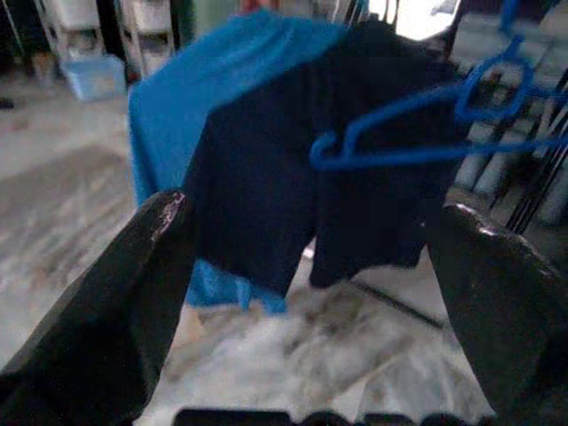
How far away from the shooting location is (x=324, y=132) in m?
0.400

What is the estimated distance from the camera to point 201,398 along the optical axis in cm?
82.6

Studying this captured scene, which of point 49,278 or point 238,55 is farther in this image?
point 49,278

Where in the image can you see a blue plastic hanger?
[405,153]

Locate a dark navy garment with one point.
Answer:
(257,204)

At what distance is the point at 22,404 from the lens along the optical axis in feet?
0.222

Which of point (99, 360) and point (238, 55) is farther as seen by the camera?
point (238, 55)

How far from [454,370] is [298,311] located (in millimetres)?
432

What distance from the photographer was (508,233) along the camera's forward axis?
80 mm

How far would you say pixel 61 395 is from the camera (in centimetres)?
6.9

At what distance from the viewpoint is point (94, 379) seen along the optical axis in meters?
0.074

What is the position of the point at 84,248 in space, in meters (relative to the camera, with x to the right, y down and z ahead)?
(-0.633, 0.129, 1.148)

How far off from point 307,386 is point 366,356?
0.180 m

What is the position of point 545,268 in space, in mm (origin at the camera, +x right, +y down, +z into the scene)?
(51, 12, 69)

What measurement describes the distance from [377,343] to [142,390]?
0.986 meters

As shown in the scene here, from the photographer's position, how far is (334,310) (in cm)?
103.7

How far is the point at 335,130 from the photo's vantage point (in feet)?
1.324

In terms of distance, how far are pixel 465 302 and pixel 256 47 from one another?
477 millimetres
